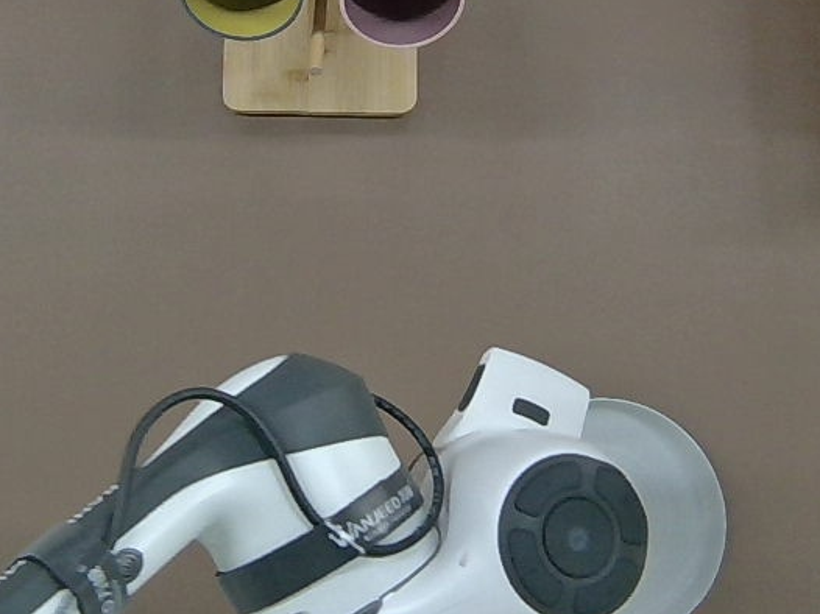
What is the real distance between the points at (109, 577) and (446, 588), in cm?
13.6
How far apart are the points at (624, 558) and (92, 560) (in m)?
0.215
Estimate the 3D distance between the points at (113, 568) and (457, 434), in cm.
22.1
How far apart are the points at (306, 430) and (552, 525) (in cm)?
11.1
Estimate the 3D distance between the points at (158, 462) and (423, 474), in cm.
17.1
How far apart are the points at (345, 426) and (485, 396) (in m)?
0.141
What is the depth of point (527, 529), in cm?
43.9
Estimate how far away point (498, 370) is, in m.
0.607
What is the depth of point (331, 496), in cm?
46.5
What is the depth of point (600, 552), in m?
0.445
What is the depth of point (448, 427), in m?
0.596
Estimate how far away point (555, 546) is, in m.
0.440
